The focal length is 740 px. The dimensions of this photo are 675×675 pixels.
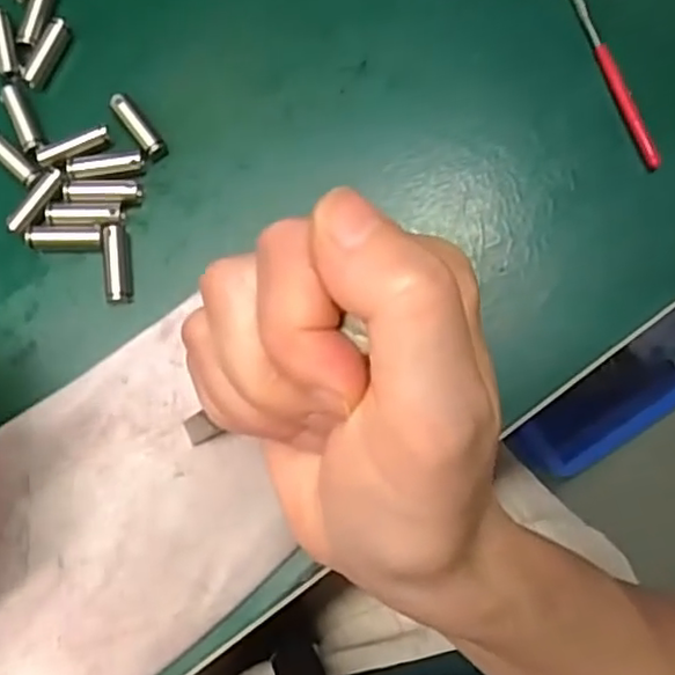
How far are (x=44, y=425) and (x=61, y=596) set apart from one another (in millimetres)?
51

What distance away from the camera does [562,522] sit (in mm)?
449

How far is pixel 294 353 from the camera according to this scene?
14.7cm

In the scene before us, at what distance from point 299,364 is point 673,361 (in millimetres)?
874

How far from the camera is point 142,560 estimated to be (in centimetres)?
22.2

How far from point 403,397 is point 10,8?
0.213 meters

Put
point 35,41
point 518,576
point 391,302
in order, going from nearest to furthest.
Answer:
1. point 391,302
2. point 518,576
3. point 35,41

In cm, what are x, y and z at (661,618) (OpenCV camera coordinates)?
(9.4, 8.1, 22.5)

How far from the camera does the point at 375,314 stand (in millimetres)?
134

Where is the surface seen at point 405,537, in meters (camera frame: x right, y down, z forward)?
(0.013, 0.039, 0.151)

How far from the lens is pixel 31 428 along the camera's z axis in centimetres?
23.1

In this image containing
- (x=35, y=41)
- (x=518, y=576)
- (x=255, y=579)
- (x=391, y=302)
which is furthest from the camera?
(x=35, y=41)

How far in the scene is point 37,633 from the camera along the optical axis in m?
0.221

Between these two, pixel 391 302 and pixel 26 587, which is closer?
pixel 391 302

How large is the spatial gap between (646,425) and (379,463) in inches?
35.23

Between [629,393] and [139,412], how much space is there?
85.0 cm

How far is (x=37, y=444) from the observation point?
23.2 cm

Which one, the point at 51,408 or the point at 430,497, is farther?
the point at 51,408

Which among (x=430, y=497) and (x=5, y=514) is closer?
(x=430, y=497)

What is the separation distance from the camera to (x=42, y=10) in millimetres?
250

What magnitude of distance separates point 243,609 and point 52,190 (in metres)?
0.145

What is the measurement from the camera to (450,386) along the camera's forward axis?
0.448 feet

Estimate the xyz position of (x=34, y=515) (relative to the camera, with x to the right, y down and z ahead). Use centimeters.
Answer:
(-9.4, 5.5, 23.0)
